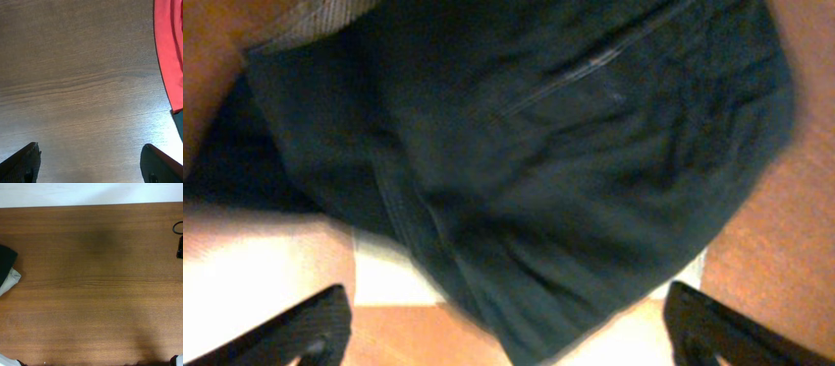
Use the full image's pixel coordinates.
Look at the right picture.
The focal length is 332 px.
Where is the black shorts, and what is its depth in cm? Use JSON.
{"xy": [570, 152], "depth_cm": 27.6}
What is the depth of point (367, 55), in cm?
26.7
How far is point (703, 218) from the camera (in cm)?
28.0
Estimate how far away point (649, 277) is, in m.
0.280
